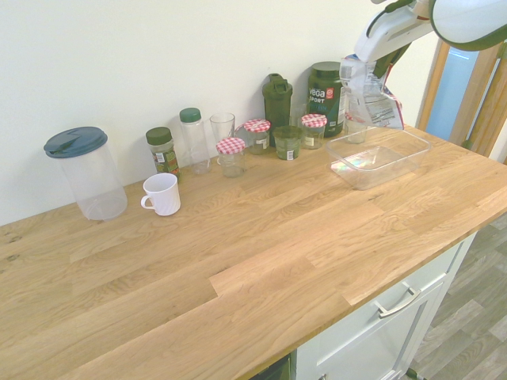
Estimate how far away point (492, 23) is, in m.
0.306
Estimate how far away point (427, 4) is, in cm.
43.0
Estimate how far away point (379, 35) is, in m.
0.455
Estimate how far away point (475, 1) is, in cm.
30.3
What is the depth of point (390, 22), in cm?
44.7
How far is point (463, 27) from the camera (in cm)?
32.4
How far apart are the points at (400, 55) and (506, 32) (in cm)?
27.9
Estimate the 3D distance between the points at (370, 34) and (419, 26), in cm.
10.0
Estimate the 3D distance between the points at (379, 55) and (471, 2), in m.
0.199
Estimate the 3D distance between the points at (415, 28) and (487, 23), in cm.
20.4
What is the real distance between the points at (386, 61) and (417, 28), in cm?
8.0
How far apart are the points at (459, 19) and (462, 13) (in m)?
0.006
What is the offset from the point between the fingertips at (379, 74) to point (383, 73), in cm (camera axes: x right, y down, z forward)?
-0.4, 0.8, -2.5
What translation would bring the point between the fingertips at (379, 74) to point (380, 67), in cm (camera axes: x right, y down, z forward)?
-1.0, -0.2, -2.8
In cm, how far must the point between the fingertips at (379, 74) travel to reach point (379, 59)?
4.4
